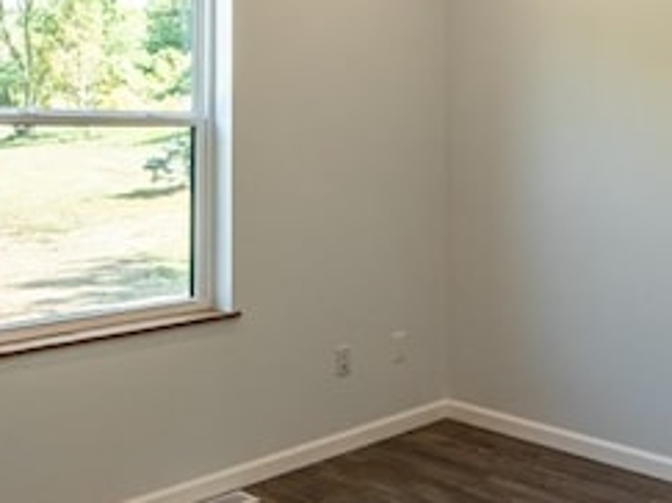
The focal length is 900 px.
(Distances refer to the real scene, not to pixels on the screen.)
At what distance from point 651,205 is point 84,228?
219cm

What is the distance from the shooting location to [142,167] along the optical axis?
3774 millimetres

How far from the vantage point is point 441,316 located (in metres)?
4.59

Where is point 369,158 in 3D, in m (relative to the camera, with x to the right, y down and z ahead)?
(0.16, -0.43, 4.21)

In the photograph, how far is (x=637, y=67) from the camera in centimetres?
356

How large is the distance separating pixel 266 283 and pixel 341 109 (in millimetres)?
823

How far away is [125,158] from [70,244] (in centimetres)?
37

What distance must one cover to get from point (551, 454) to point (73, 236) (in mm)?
2159

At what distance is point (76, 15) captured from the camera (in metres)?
3.51

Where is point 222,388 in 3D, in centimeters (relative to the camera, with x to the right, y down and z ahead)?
(-41, 52, 389)

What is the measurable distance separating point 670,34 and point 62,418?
2.65 metres

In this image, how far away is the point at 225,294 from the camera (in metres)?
3.88

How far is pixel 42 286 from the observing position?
3567mm

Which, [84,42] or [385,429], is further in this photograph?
[385,429]

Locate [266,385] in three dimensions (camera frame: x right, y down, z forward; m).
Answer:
(-0.25, 0.54, 4.01)

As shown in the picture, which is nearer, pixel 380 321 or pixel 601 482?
pixel 601 482

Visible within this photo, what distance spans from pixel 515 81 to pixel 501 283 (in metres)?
0.97

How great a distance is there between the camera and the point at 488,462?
4002 millimetres

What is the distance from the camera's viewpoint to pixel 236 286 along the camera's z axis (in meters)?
3.88

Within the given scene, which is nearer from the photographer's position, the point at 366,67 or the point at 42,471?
the point at 42,471

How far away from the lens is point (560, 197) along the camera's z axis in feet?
13.0
